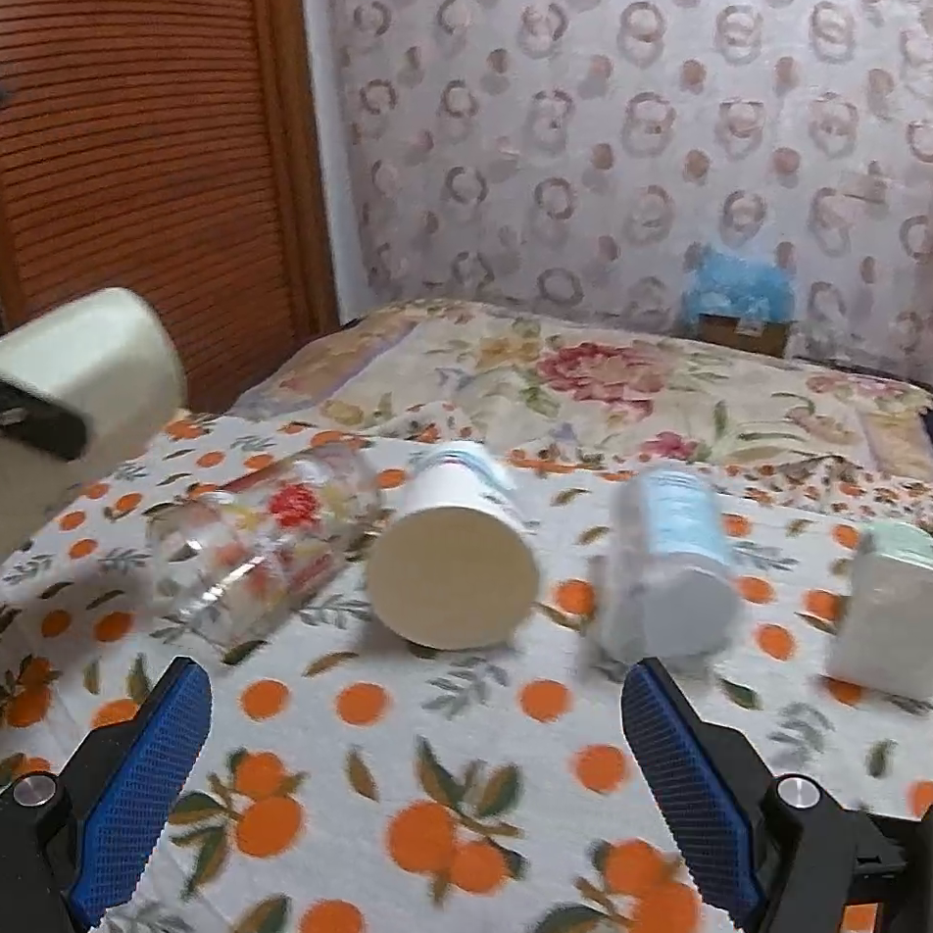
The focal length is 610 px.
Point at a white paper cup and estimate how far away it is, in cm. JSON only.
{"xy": [449, 571], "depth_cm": 23.2}
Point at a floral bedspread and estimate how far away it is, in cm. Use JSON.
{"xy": [536, 385], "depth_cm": 112.2}
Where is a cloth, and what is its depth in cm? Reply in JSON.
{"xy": [417, 894], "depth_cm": 16.5}
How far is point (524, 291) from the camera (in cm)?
207.3
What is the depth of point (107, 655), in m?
0.26
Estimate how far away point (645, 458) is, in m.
0.88
